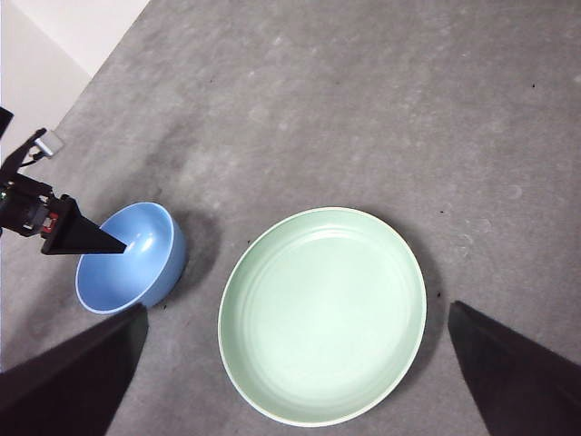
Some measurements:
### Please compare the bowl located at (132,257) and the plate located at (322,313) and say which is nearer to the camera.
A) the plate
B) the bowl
A

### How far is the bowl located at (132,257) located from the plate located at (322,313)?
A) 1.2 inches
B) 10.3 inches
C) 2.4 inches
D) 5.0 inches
B

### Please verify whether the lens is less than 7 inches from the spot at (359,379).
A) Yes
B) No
B

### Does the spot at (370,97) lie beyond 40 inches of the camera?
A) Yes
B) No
B

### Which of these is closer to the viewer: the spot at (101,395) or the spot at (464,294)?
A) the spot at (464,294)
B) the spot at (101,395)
B

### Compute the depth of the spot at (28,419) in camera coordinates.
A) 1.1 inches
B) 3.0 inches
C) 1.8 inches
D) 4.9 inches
B

